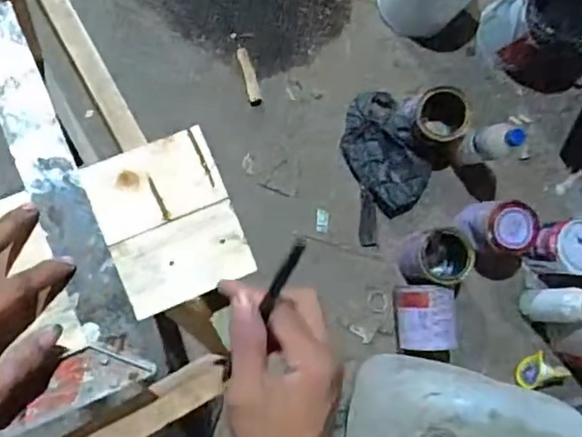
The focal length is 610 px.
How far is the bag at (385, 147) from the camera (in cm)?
130.8
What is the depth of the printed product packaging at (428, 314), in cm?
123.1
